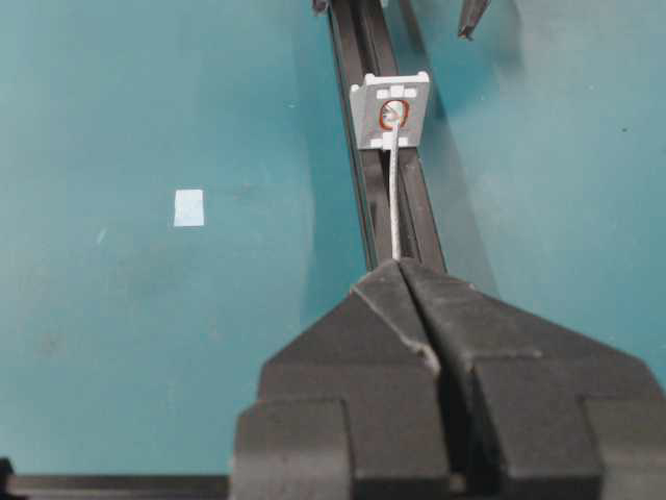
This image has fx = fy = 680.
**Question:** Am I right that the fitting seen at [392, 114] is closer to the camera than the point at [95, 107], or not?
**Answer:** Yes

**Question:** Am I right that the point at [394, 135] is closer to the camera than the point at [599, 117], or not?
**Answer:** Yes

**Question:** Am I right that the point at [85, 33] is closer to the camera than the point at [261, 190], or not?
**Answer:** No

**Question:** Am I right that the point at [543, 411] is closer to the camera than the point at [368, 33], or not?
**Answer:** Yes

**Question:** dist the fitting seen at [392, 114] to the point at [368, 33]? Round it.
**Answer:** My estimate is 7cm.

